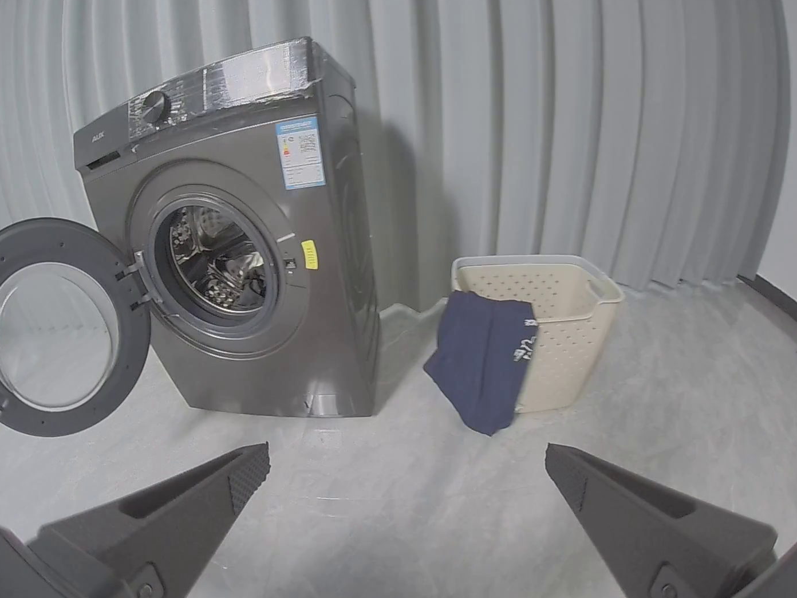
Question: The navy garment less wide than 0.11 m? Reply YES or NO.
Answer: NO

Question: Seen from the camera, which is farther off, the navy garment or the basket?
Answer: Probably the basket.

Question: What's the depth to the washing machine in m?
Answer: 0.850 m.

